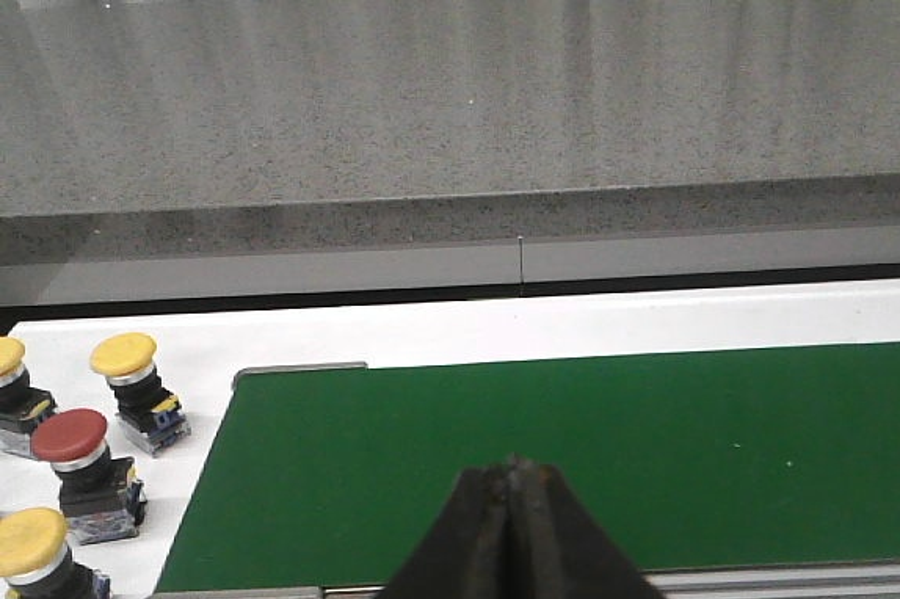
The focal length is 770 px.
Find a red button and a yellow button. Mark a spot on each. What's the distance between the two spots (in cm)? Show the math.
Red button: at (71, 435), depth ≈ 41.1 cm
Yellow button: at (123, 353), depth ≈ 46.9 cm
Gap across the image ≈ 4.2 cm
Depth gap = 46.9 - 41.1 = 5.8 cm
Total distance = √(gap across the image² + depth gap²) = √(4.2² + 5.8²) = 7.2 cm
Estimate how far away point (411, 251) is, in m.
0.603
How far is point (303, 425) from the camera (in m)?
0.418
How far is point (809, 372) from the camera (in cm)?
43.0
